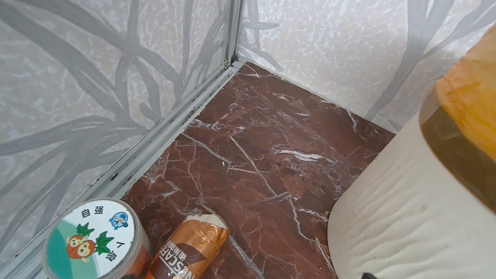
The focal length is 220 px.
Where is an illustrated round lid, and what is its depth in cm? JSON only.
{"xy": [91, 237], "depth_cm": 21.8}
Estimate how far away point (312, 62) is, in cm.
53.3
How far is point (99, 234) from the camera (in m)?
0.221
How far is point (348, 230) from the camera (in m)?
0.295
